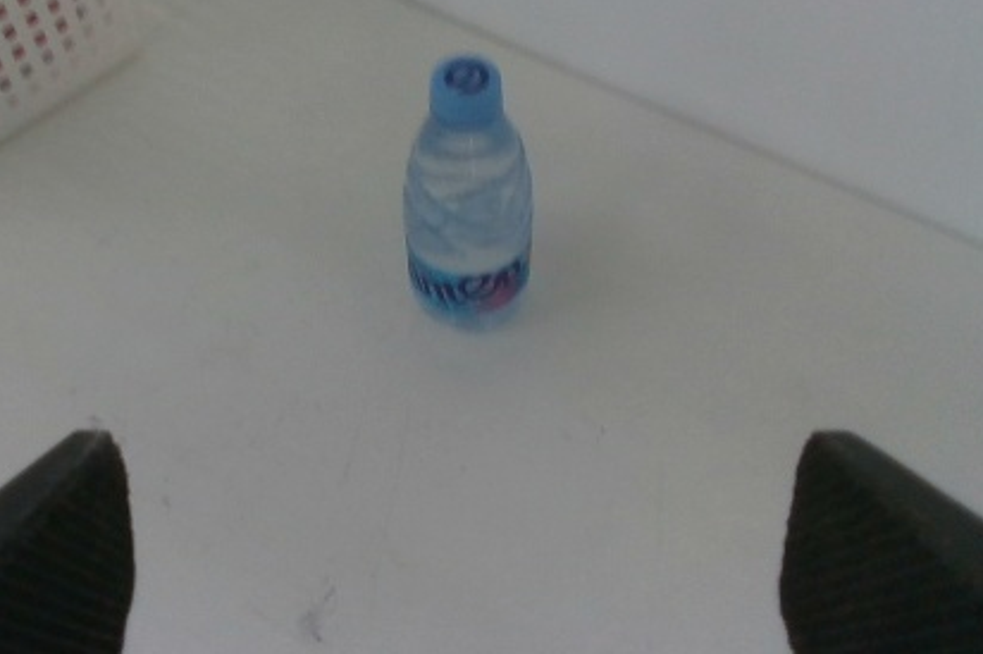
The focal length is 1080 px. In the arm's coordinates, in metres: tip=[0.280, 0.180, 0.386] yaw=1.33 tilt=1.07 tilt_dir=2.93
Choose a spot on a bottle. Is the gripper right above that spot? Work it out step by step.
Bottle: pixel (466, 199)
Going straight down, the gripper lands: below the picture
Gap right in the picture ≈ 0.012 m
Gap up in the picture ≈ 0.285 m
Picture right, in the arm's axes = (cos(yaw), sin(yaw)) = (cos(1.33), sin(1.33)) = (0.238, 0.971)
Picture up, in the arm's axes = (-sin(yaw), cos(yaw)) = (-0.971, 0.238)
Move = gap right × picture right + gap up × picture up = 0.012 × (0.238, 0.971) + 0.285 × (-0.971, 0.238) = (-0.274, 0.079) m
New position = tip + move = (0.280, 0.180) + (-0.274, 0.079) = (0.006, 0.259) m
Distance to move = √((-0.274)² + 0.079²) = 0.285 m
Lined up (within 0.02 m)? 0.285 ≥ 0.02, so no
